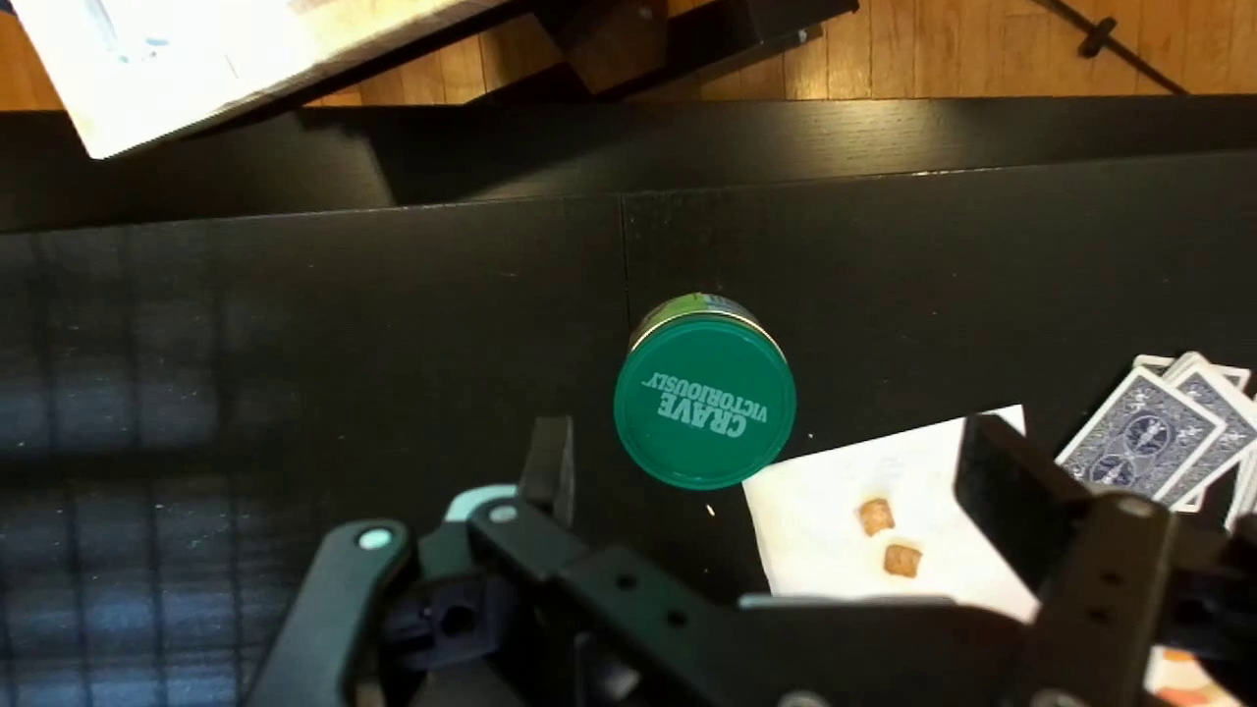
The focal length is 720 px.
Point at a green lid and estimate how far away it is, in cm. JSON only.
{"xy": [704, 386], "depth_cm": 34.7}
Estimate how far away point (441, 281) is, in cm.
41.9
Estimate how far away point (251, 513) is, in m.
0.46
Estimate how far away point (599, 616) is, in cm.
8.6
